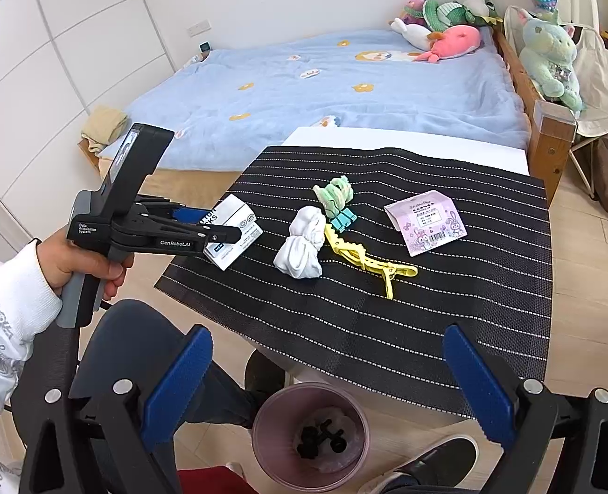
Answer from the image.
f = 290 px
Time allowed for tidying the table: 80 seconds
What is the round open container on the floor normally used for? Trash
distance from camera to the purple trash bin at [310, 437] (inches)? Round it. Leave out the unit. 22
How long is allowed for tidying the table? 80 seconds
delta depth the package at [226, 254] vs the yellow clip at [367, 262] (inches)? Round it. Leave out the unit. 2
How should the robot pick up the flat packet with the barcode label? Grip it gently by one edge so it doesn't crumple or tear.
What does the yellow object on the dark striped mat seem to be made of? Plastic
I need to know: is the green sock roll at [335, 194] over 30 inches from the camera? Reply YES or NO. NO
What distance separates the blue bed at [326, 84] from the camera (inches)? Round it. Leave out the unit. 32
